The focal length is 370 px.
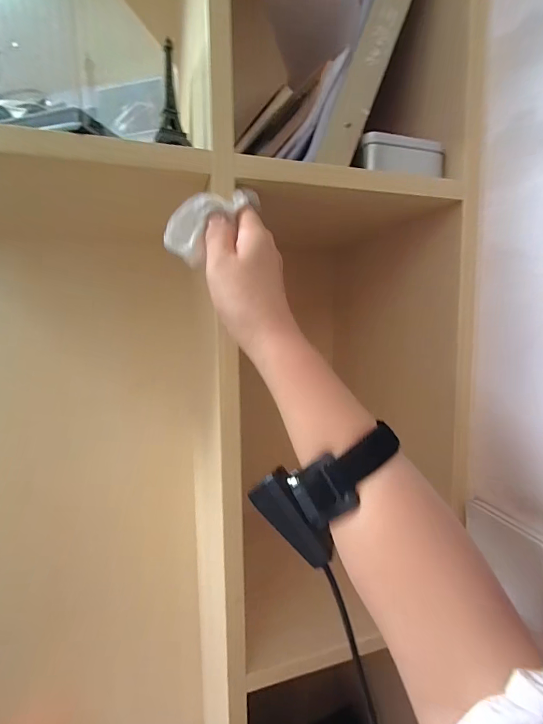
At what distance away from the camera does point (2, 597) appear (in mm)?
552

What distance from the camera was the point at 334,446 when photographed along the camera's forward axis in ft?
0.744

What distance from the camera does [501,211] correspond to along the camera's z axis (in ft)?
1.163

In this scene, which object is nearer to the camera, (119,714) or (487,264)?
(487,264)

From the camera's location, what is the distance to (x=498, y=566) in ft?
1.194

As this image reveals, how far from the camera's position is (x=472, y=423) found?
0.398 meters

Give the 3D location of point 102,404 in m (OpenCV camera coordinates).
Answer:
(-0.284, 0.071, 0.615)

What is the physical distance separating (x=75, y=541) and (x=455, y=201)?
718mm

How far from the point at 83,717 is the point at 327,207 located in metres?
0.910

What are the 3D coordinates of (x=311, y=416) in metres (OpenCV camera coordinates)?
(0.026, 0.035, 0.234)

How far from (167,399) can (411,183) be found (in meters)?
0.494

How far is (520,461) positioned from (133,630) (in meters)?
0.656

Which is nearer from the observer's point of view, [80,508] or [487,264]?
[487,264]

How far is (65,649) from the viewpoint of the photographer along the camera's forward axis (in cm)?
59.6

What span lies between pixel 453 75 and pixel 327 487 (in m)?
0.418

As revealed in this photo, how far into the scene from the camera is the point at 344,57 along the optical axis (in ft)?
1.205

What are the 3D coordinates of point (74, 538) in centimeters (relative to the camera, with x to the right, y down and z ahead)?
(-32.0, 28.8, 59.4)

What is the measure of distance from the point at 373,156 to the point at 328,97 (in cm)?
8.4

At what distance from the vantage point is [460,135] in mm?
365

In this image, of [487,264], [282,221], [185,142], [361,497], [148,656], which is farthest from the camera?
[148,656]

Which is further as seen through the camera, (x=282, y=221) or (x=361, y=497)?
(x=282, y=221)

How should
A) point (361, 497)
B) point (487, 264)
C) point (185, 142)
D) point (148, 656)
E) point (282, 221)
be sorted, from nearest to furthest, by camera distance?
point (361, 497) < point (185, 142) < point (487, 264) < point (282, 221) < point (148, 656)

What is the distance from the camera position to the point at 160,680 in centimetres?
63.6
